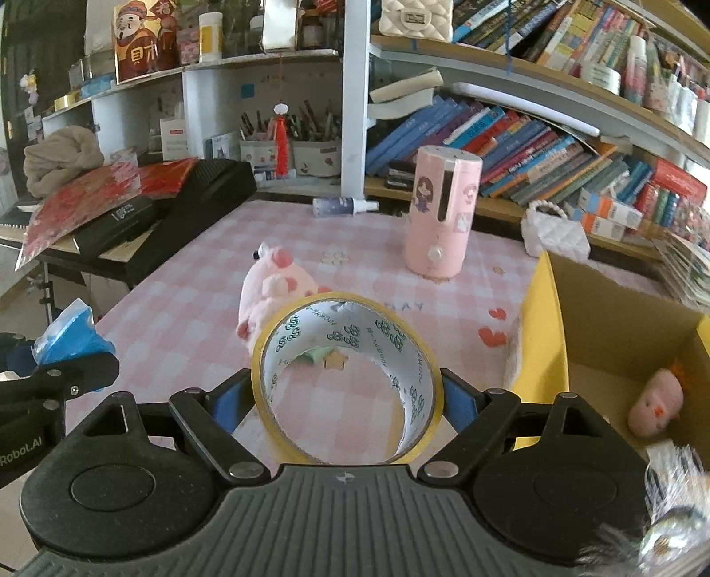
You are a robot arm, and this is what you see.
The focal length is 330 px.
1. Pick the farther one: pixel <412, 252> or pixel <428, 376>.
Pixel <412, 252>
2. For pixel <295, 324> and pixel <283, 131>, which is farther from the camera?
Pixel <283, 131>
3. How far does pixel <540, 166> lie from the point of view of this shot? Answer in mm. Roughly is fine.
538 mm
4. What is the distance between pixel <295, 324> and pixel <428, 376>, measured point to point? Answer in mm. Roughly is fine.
57 mm
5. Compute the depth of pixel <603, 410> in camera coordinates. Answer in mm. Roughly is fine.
250 mm
